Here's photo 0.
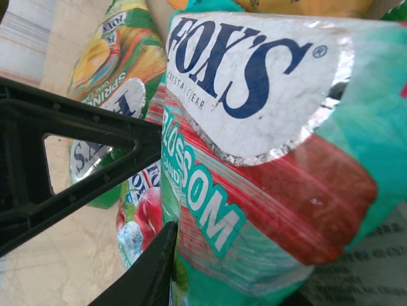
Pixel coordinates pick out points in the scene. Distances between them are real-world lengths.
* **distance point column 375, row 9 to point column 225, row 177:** 8.5cm
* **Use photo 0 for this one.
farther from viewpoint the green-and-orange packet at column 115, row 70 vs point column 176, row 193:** The green-and-orange packet at column 115, row 70
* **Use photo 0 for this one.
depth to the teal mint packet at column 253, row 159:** 5.8cm
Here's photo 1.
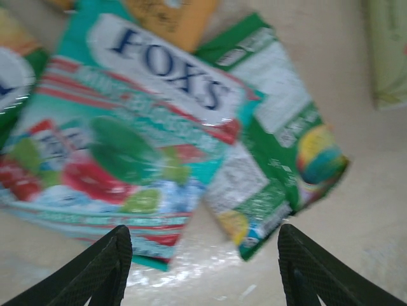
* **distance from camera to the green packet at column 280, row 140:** 19.4cm
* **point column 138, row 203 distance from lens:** 15.5cm
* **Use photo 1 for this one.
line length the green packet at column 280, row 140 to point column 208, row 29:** 11.2cm
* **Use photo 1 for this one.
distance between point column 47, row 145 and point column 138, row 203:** 6.3cm
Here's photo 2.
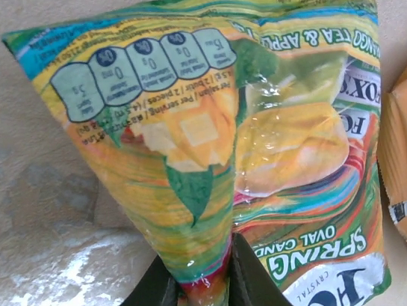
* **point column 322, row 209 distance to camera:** 10.6cm
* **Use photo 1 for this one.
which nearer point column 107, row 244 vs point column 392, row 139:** Point column 107, row 244
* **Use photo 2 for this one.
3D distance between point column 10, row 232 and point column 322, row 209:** 10.1cm
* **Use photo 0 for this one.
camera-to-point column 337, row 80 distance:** 4.8cm
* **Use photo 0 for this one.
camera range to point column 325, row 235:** 4.8cm
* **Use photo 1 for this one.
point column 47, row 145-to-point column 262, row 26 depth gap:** 6.0cm
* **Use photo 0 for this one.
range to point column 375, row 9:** 9.0cm
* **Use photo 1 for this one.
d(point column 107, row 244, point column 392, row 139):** 34.4cm
